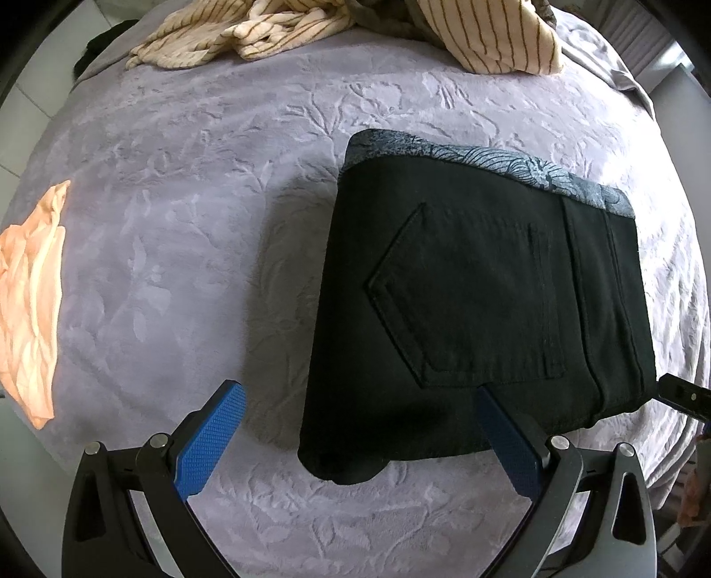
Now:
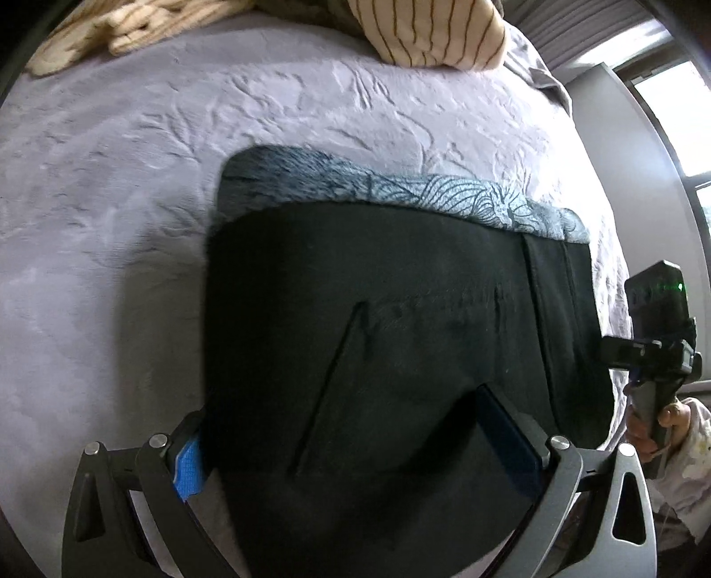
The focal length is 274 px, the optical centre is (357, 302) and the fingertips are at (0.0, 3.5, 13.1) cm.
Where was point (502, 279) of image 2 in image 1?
[537, 221]
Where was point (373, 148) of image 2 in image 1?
[451, 136]
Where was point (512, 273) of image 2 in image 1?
[548, 220]
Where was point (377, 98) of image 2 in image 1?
[458, 100]
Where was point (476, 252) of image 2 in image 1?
[512, 197]
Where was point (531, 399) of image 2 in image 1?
[561, 322]
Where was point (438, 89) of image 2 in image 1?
[512, 92]
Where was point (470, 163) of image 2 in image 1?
[530, 149]
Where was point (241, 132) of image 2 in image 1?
[360, 122]
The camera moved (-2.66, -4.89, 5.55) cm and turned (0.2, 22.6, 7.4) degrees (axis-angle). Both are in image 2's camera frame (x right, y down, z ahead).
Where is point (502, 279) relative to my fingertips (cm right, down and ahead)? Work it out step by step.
Same point in image 1: (537, 221)
Lens distortion: too large to triangulate
Depth: about 11.7 cm
Right of the camera: about 6.9 cm
Down from the camera: about -1.1 cm
Offset = (right, down, depth) - fingertips = (6.9, -1.1, 11.7) - (0.0, 3.5, 13.1) = (6.9, -4.6, -1.4) cm
Between the fingers? no
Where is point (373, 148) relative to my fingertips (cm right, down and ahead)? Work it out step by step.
Same point in image 1: (451, 136)
Lens distortion: too large to triangulate
Depth: about 14.8 cm
Right of the camera: about 1.0 cm
Down from the camera: about -9.4 cm
Offset = (right, down, depth) - fingertips = (1.0, -9.4, 14.8) - (0.0, 3.5, 13.1) = (1.0, -12.9, 1.7) cm
Between the fingers? no
